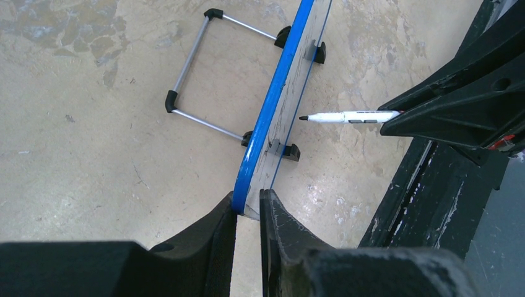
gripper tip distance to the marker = 12.2 cm
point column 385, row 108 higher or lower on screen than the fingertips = higher
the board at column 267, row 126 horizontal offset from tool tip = 0.8 cm right
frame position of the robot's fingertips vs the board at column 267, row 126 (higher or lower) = lower
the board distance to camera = 11.0 cm
